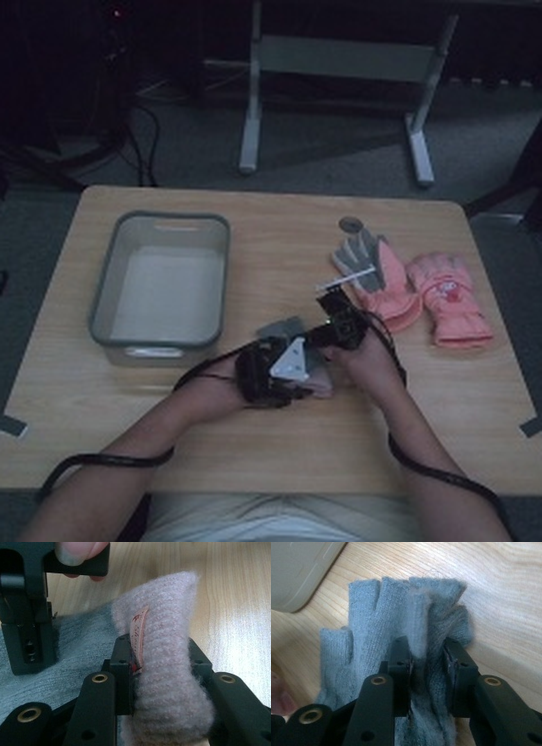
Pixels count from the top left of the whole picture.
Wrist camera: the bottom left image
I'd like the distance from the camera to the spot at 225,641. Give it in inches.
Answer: About 4.8 inches.
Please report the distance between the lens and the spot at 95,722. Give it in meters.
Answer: 0.051 meters or so.
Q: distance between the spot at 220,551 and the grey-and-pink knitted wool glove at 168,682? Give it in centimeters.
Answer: Roughly 14.0 centimeters in a straight line.
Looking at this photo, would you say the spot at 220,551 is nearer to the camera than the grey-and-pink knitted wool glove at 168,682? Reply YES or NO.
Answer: NO.
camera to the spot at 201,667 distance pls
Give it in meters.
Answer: That's 0.073 meters.
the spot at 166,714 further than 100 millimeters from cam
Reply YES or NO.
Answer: NO.
